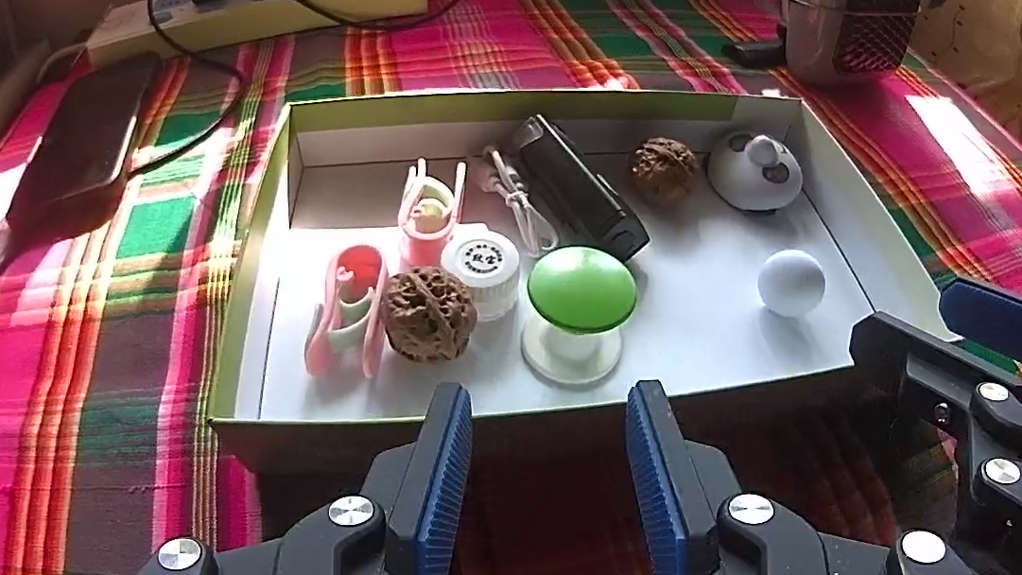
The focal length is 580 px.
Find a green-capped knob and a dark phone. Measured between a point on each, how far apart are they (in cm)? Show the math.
Green-capped knob: pixel (580, 287), depth ≈ 17.2 cm
Dark phone: pixel (76, 177), depth ≈ 21.8 cm
Offset in the image plane ≈ 24.7 cm
Depth offset = 21.8 − 17.2 = 4.6 cm
Distance = √(offset in the image plane² + depth offset²) = √(24.7² + 4.6²) = 25.1 cm
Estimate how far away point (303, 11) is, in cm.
34.4
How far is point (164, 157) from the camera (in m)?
0.249
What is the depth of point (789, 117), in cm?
26.8
